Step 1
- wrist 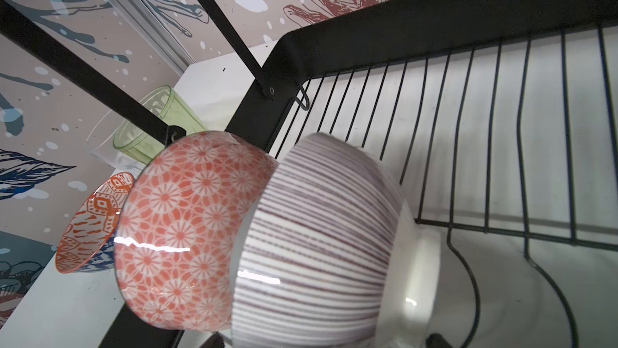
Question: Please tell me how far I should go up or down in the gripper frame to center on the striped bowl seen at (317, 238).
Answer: Up: 4.7 centimeters.

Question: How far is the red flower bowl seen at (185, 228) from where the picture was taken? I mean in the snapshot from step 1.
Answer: About 10.3 centimeters.

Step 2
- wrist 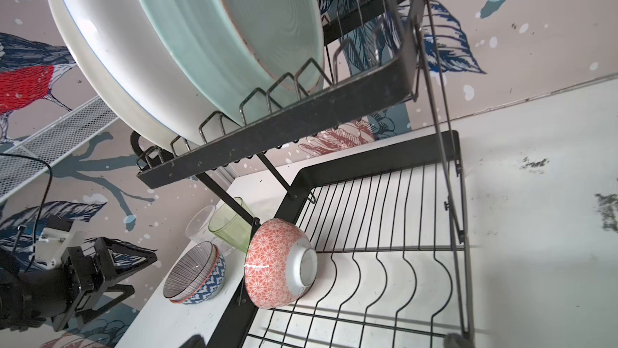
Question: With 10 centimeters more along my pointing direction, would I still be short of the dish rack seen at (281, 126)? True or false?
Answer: False.

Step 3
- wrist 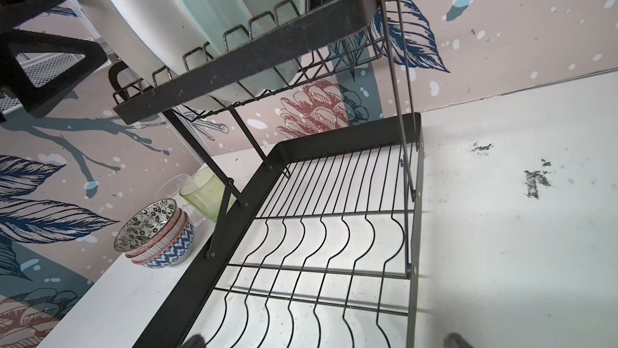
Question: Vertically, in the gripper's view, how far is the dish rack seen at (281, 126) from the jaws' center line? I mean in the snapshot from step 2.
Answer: Up: 6.5 centimeters.

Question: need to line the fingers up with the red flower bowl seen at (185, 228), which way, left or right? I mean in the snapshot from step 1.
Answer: Left.

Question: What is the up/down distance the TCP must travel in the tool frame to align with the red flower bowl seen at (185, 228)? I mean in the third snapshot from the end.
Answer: Up: 3.4 centimeters.

